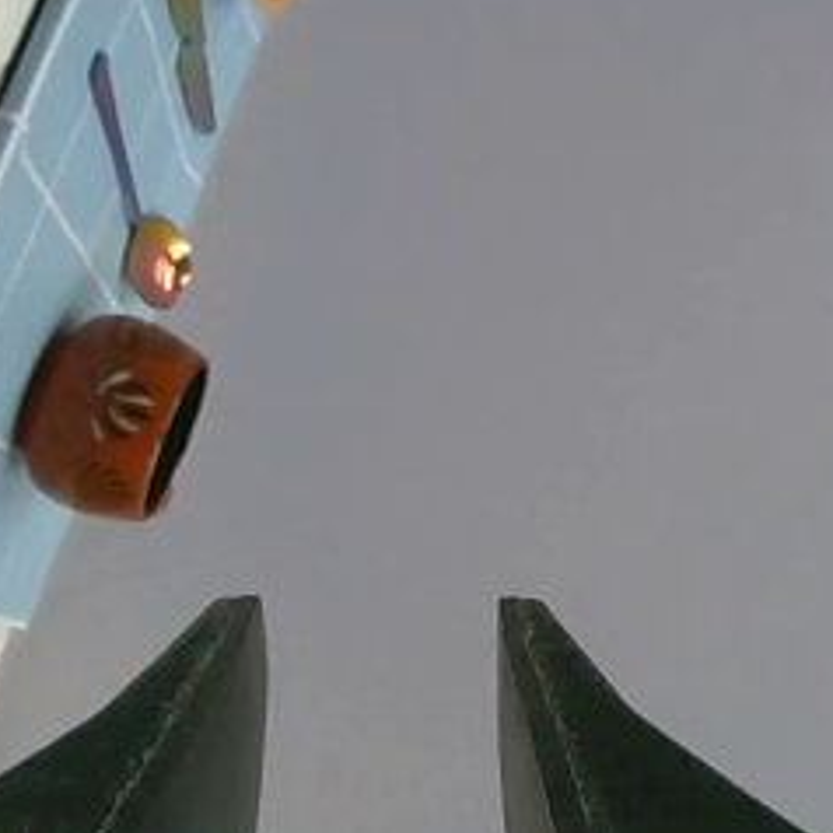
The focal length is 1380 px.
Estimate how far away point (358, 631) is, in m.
0.720
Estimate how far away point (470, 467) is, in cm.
73.4
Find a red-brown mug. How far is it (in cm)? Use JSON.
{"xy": [117, 390], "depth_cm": 53.1}
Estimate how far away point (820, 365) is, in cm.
75.0
